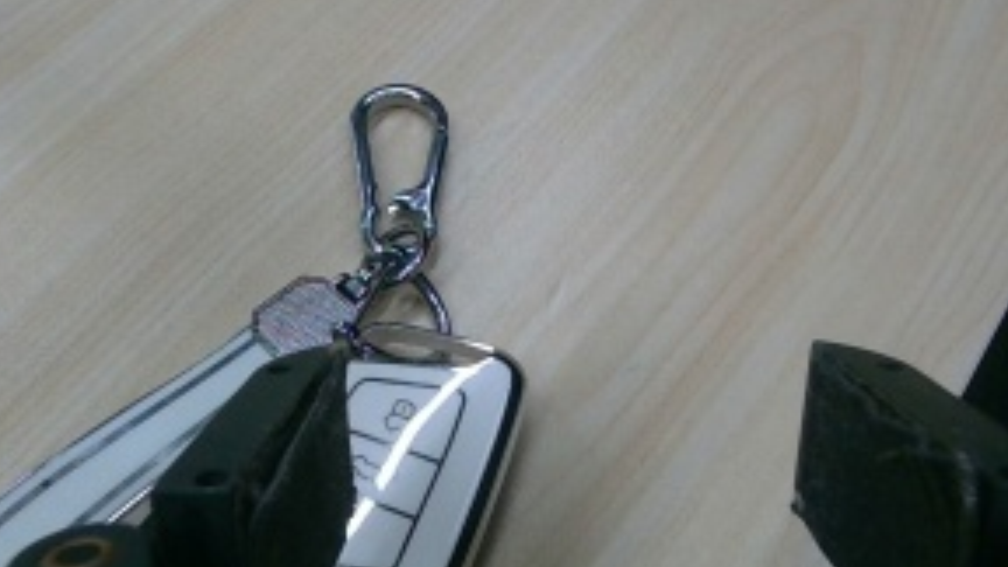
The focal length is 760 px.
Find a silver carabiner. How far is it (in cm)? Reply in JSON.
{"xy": [397, 225], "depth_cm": 16.4}
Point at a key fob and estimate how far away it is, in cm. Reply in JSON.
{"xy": [432, 411], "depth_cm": 13.7}
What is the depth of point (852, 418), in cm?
8.6
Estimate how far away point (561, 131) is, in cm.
17.8
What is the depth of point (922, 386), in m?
0.085
